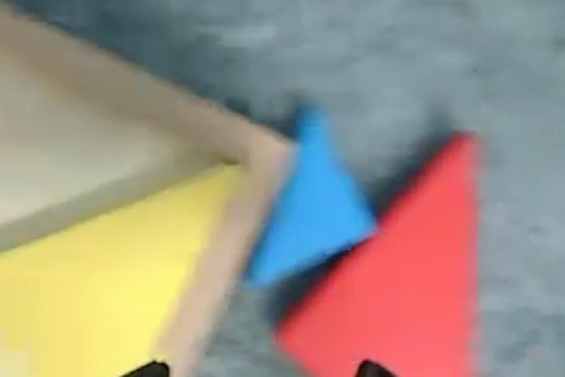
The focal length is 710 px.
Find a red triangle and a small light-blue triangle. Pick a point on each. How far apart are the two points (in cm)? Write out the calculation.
Red triangle: pixel (394, 306), depth ~ 17.2 cm
Small light-blue triangle: pixel (320, 217), depth ~ 17.2 cm
Offset across the image ~ 2.8 cm
Depth offset = 17.2 - 17.2 = 0.0 cm
Distance = sqrt(offset across the image**2 + depth offset**2) = sqrt(2.8**2 + 0.0**2) = 2.8 cm
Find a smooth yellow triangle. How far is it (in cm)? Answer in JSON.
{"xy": [75, 306], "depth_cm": 17.2}
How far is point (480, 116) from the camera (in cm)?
17.6
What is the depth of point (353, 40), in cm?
17.5
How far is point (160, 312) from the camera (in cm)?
17.3
